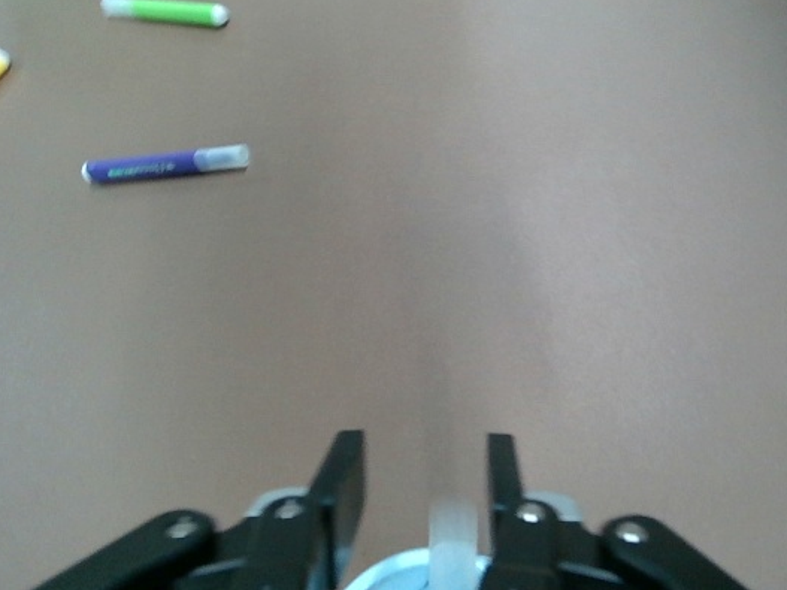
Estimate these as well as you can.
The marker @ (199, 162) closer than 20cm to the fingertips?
no
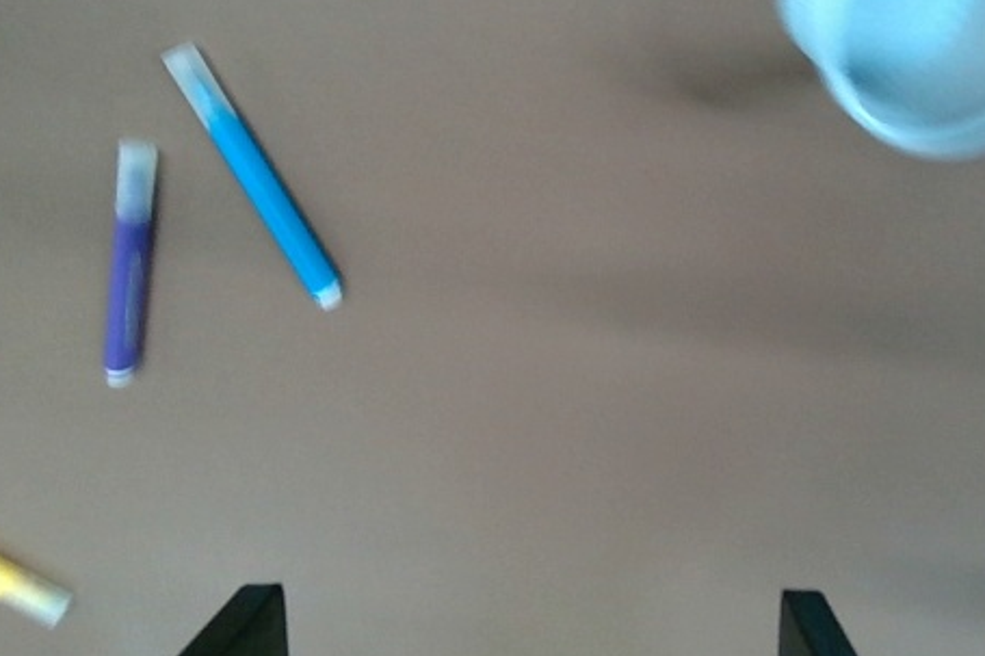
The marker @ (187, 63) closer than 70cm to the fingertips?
yes
